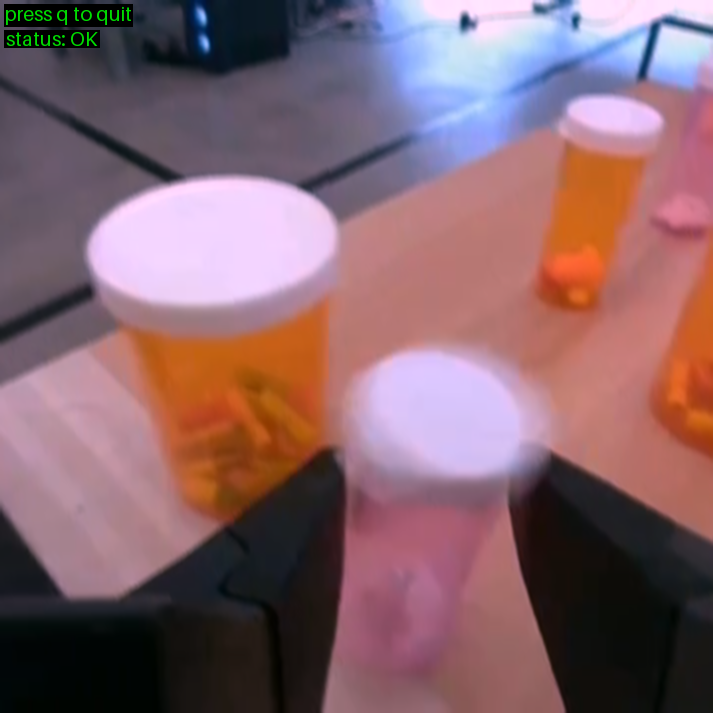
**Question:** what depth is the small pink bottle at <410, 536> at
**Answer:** About 3.7 inches

